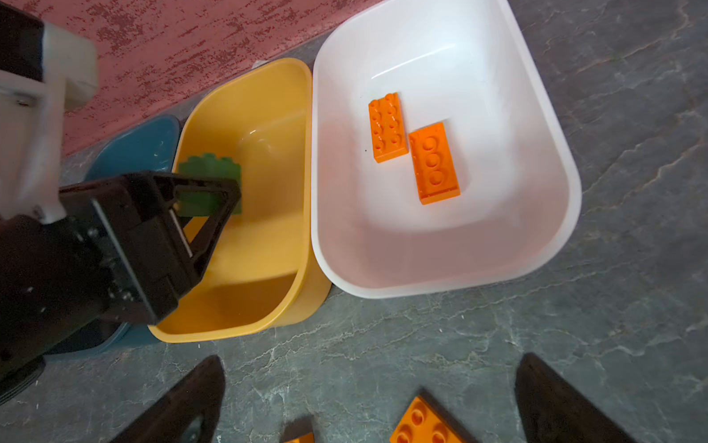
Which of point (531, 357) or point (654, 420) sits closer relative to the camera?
point (531, 357)

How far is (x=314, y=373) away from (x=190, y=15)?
442mm

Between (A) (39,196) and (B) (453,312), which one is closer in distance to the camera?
(A) (39,196)

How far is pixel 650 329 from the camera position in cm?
17.2

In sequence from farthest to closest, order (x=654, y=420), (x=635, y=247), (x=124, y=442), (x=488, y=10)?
(x=488, y=10) → (x=635, y=247) → (x=654, y=420) → (x=124, y=442)

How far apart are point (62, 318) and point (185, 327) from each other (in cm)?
13.0

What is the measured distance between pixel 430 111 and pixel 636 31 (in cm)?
16.9

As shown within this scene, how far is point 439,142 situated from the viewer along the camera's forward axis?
0.249 metres

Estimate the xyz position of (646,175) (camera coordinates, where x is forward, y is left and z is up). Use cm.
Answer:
(19.3, -19.8, 2.9)

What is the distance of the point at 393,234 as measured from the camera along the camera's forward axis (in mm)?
252

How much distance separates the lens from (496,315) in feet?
0.680

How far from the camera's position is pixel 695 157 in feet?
0.606

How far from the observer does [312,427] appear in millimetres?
237

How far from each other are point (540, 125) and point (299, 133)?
0.803 feet

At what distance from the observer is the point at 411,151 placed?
272 millimetres

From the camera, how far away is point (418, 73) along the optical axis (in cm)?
29.5

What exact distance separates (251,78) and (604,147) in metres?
0.324

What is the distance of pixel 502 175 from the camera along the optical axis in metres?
0.231

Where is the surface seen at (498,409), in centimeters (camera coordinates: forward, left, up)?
(19.2, -9.1, -11.0)

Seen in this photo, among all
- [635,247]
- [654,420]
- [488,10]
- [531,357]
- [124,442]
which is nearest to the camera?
[124,442]

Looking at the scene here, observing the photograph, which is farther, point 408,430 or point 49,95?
point 408,430

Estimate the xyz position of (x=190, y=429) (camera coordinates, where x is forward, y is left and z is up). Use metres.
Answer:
(0.085, 0.043, -0.051)

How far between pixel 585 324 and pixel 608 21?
0.770 ft
